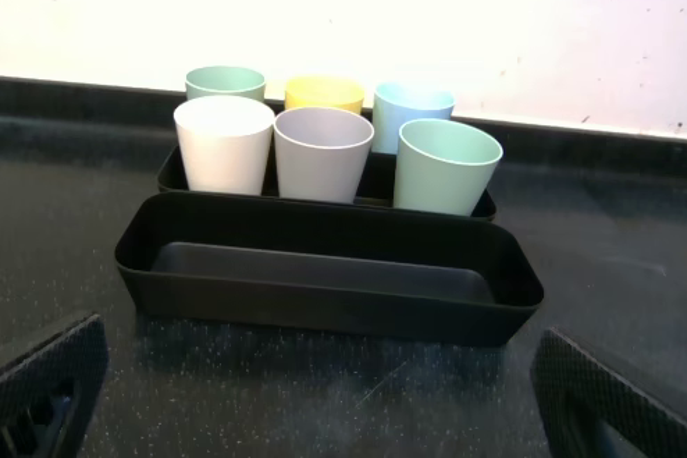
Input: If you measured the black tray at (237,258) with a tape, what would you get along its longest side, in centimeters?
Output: Roughly 26.2 centimeters
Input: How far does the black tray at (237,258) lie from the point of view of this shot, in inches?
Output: Roughly 13.4 inches
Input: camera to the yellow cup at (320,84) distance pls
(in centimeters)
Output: Roughly 43.3 centimeters
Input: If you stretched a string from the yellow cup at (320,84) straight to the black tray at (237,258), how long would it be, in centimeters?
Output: Roughly 19.5 centimeters
